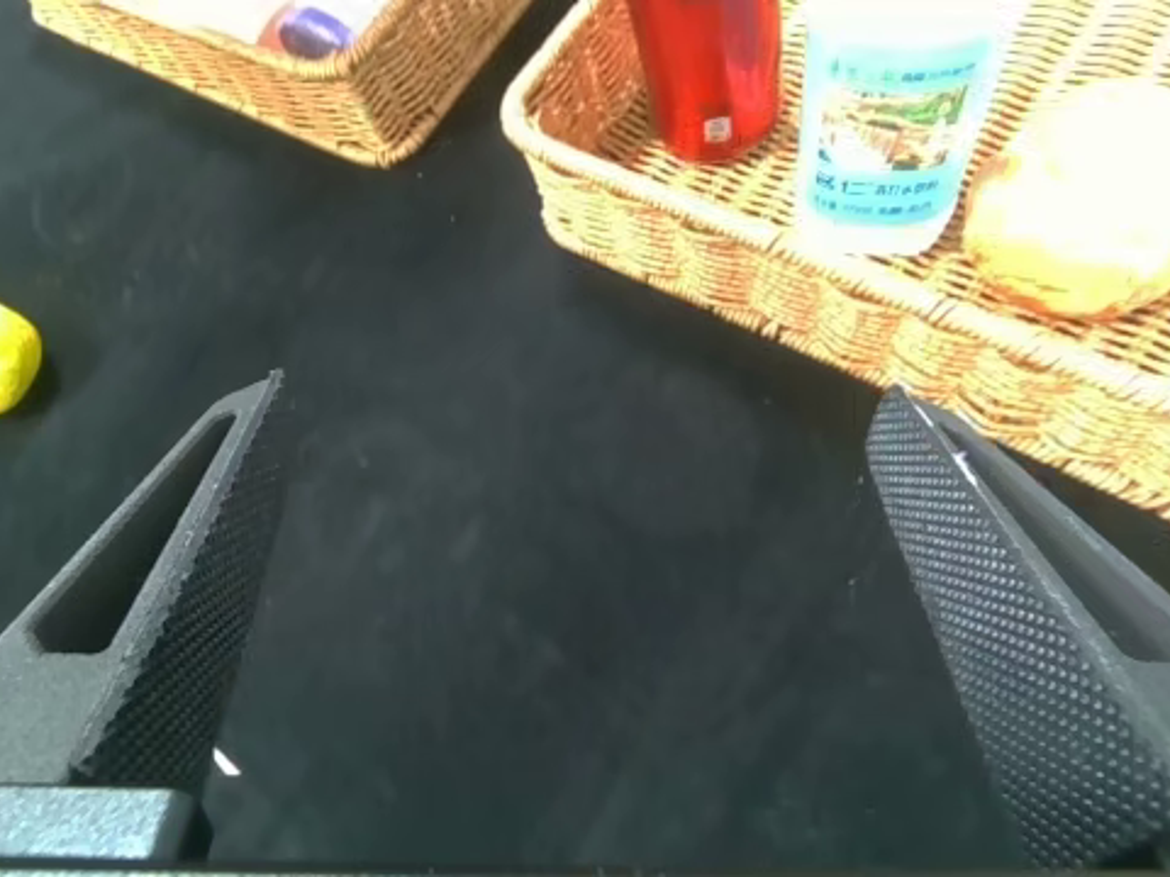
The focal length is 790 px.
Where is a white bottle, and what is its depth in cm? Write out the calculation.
Position in the image: (905, 57)
Edges: (801, 123), (982, 129)
Apparent size = √((982 − 801)² + (129 − 123)²) = 181 px
True size ≈ 5.7 cm
Distance from the camera = focal length × true size / apparent size = 790 × 5.7 / 181 = 24.9 cm
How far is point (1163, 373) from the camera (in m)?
0.274
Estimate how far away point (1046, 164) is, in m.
0.265
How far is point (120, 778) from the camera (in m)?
0.076
